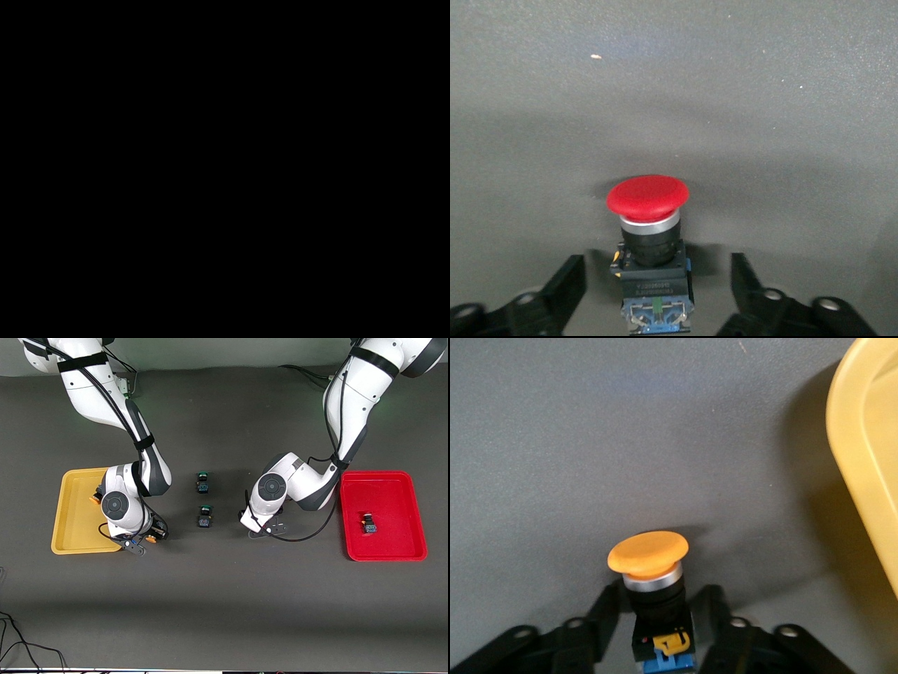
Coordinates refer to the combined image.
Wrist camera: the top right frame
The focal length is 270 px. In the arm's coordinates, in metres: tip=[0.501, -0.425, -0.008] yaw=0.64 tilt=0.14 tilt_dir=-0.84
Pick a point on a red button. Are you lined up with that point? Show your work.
Red button: pixel (648, 197)
Where the gripper would land: (659, 273)
Error right in the picture ≈ -0.001 m
Error up in the picture ≈ 0.059 m
Picture right, in the arm's axes = (cos(yaw), sin(yaw)) = (cos(0.64), sin(0.64)) = (0.802, 0.597)
Picture up, in the arm's axes = (-sin(yaw), cos(yaw)) = (-0.597, 0.802)
Move = error right · picture right + error up · picture up = -0.001 · (0.802, 0.597) + 0.059 · (-0.597, 0.802) = (-0.036, 0.047) m
New position = tip + move = (0.501, -0.425) + (-0.036, 0.047) = (0.465, -0.378) m
Length of the move = √((-0.036)² + 0.047²) = 0.059 m
Lined up (within 0.02 m)? 0.059 ≥ 0.02, so no
